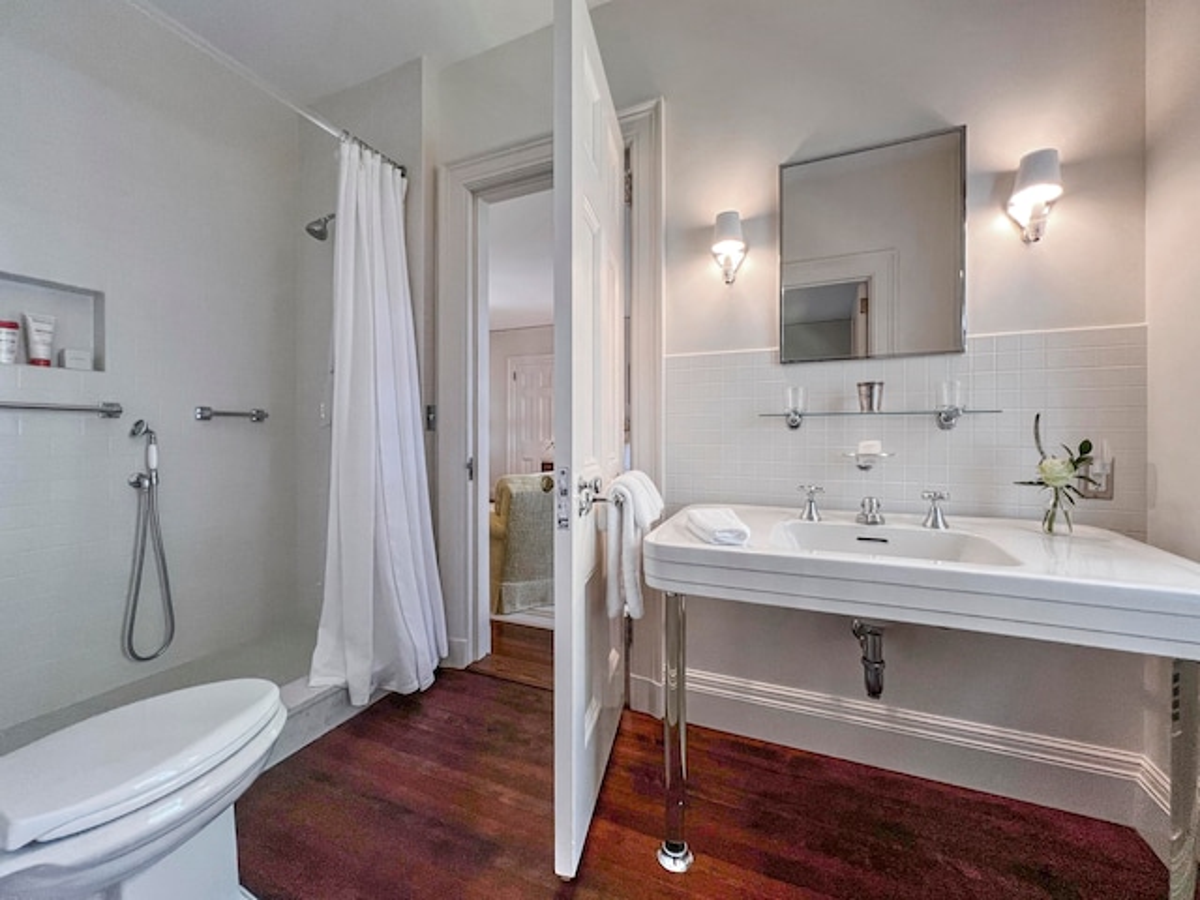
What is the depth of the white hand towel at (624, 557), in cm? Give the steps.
Edge pixels: (618, 479), (618, 618)
True span ≈ 37.5 cm
Span in pixels = 618 - 479 = 139 px
Focal length ≈ 470 px
Depth = focal length * true span / span in pixels = 470 * 37.5 / 139 = 126.8 cm
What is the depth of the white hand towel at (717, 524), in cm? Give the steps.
Edge pixels: (686, 525), (747, 526)
True span ≈ 14.1 cm
Span in pixels = sqrt((747 - 686)^2 + (526 - 525)^2) = 61 px
Depth = focal length * true span / span in pixels = 470 * 14.1 / 61 = 108.6 cm
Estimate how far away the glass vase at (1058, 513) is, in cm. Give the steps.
Edge pixels: (1056, 487), (1053, 534)
True span ≈ 11.8 cm
Span in pixels = sqrt((1056 - 1053)^2 + (534 - 487)^2) = 47 px
Depth = focal length * true span / span in pixels = 470 * 11.8 / 47 = 118.0 cm
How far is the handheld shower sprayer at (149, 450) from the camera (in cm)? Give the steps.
Edge pixels: (135, 420), (157, 480)
True span ≈ 24.8 cm
Span in pixels = sqrt((157 - 135)^2 + (480 - 420)^2) = 64 px
Depth = focal length * true span / span in pixels = 470 * 24.8 / 64 = 182.1 cm
